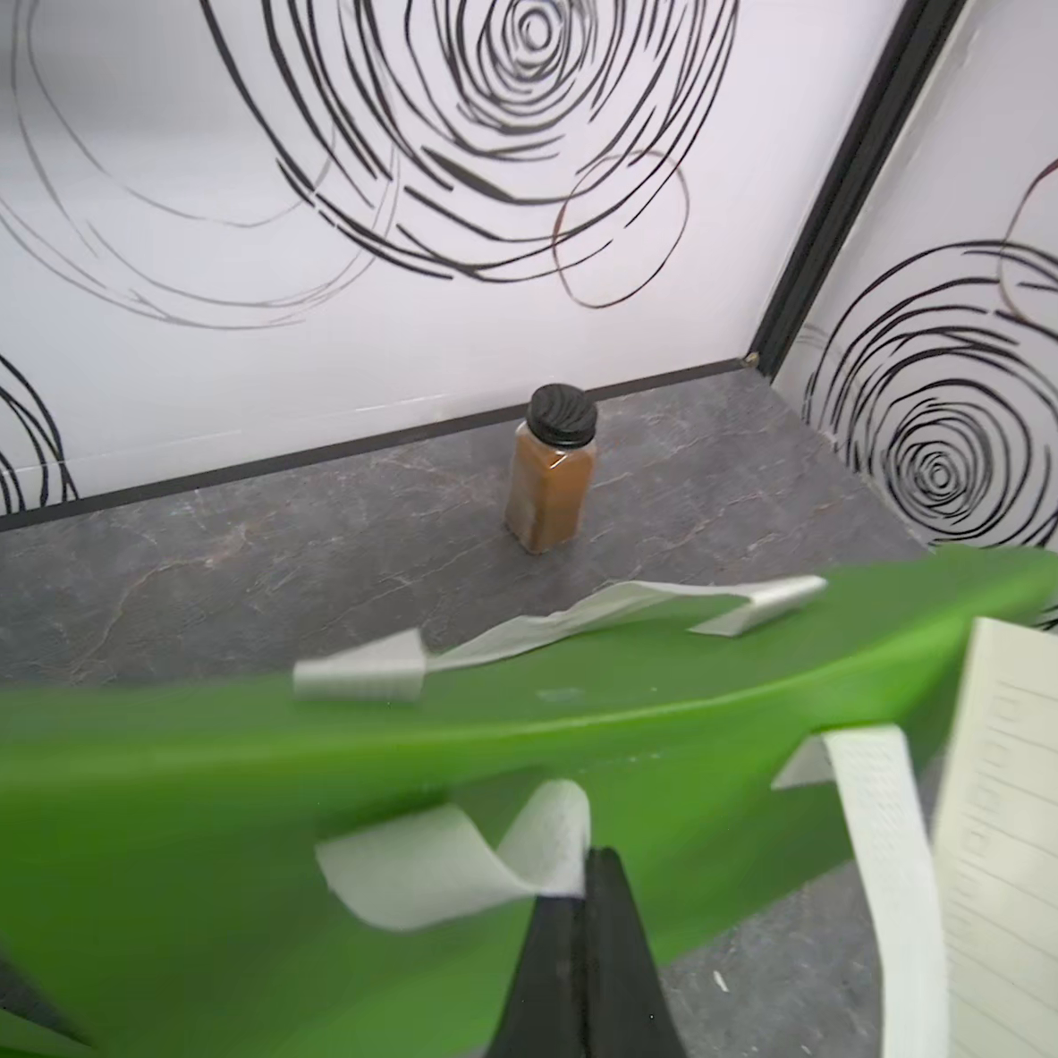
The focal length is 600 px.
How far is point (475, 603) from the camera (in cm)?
39.3
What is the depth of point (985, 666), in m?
0.136
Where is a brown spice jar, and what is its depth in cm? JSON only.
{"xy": [558, 430], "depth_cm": 35.3}
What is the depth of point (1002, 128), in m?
0.440
